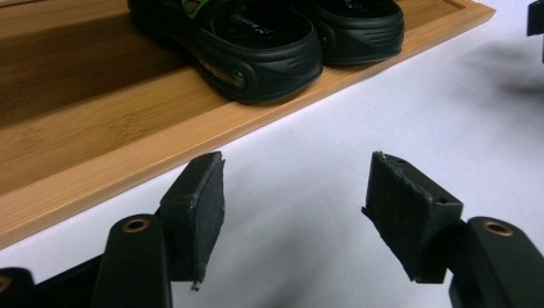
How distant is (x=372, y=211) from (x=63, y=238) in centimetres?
13.2

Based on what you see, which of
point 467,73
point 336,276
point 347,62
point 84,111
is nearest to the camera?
point 336,276

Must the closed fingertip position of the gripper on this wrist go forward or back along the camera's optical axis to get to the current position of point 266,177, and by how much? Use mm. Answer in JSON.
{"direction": "forward", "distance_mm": 38}

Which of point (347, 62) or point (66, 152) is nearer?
point (66, 152)

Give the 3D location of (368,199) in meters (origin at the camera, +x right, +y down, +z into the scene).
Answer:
(0.033, 0.016, 0.096)

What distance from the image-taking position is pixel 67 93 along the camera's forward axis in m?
0.169

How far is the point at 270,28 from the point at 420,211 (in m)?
0.140

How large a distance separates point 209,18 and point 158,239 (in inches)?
5.35

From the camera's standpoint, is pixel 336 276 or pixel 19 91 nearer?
pixel 336 276

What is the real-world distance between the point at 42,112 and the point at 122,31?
3.55 inches

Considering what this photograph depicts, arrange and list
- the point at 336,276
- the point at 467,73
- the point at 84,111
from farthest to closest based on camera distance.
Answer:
the point at 467,73 > the point at 84,111 > the point at 336,276

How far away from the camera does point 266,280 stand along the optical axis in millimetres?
121

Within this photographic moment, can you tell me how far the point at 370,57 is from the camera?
0.186 meters

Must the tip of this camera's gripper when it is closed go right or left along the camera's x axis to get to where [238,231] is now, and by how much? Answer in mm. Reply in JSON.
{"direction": "left", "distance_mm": 26}

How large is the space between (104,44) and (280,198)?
17.2 centimetres

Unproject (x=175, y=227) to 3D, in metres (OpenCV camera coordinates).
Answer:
(-0.024, 0.018, 0.069)

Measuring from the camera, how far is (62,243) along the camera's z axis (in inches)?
4.81

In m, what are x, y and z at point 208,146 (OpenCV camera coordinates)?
(-0.035, -0.004, 0.154)

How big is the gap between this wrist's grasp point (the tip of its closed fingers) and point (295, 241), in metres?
0.039

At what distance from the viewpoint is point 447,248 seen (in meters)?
0.070

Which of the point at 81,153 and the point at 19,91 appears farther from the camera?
the point at 19,91

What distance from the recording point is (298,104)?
0.591ft

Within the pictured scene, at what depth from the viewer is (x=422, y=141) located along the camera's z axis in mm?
177

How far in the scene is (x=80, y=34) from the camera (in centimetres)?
20.7

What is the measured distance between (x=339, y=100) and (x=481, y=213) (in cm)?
10.6

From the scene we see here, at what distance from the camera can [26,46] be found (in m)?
0.192

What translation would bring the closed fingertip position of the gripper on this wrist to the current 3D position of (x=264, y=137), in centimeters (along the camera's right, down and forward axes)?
(-1.4, -1.7, 5.4)
